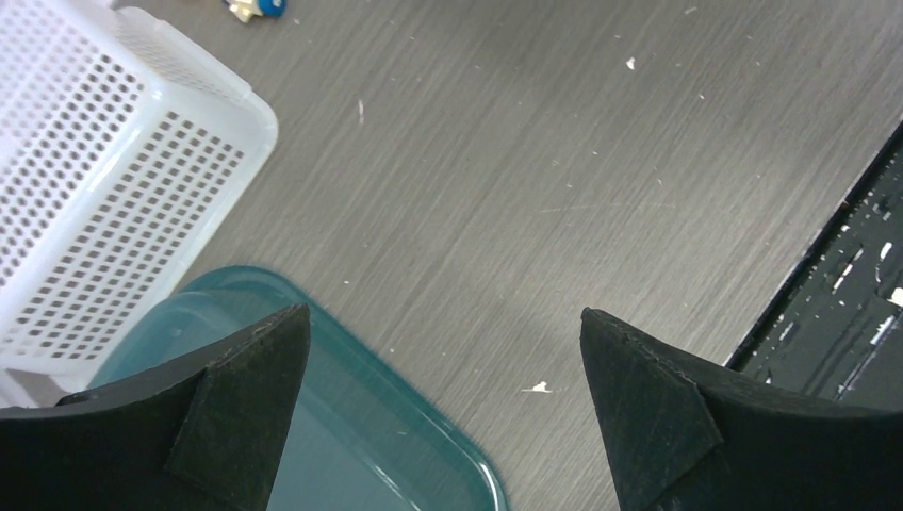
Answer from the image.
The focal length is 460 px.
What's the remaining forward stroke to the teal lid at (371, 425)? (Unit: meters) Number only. 0.059
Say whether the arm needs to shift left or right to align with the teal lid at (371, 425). left
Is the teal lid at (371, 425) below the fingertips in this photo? Yes.
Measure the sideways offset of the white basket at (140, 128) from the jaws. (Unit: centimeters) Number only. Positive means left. +24.0
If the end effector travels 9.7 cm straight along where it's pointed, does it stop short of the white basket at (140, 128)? Yes.
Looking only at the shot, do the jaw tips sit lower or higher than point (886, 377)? Higher.
